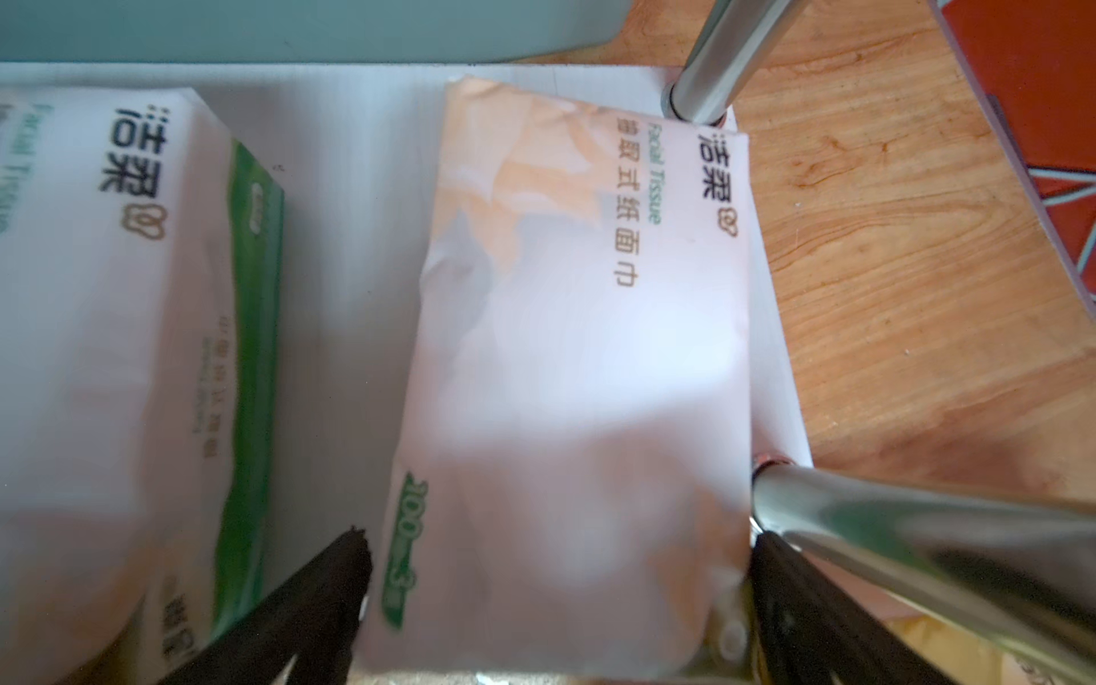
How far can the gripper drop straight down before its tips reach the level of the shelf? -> 3.6 centimetres
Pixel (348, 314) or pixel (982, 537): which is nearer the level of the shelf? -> pixel (348, 314)
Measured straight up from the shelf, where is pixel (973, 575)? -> 6.4 centimetres
